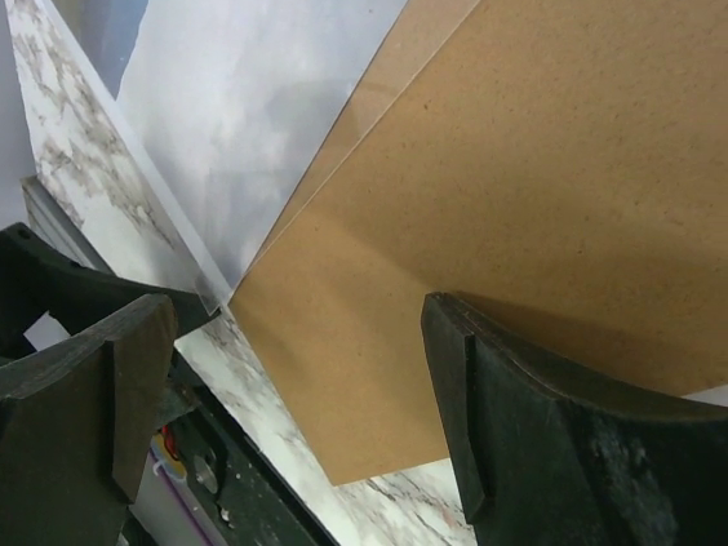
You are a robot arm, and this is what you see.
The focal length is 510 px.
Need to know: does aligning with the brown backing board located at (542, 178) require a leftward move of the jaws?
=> nope
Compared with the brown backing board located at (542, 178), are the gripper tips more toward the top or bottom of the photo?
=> The gripper tips are closer to the bottom edge than the brown backing board located at (542, 178).
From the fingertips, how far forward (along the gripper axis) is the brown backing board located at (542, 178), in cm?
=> I'd say 0.6 cm.
